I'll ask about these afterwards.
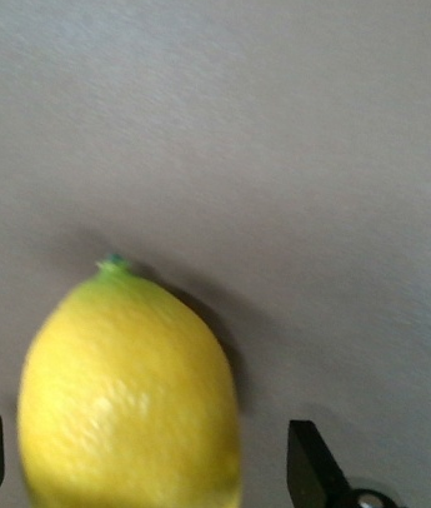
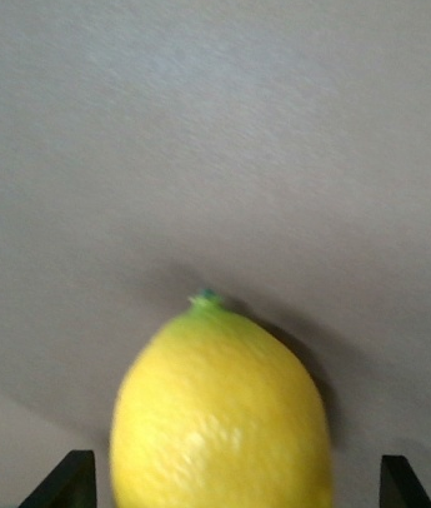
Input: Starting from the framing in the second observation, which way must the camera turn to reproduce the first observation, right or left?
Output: right
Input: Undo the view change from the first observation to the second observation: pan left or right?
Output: right
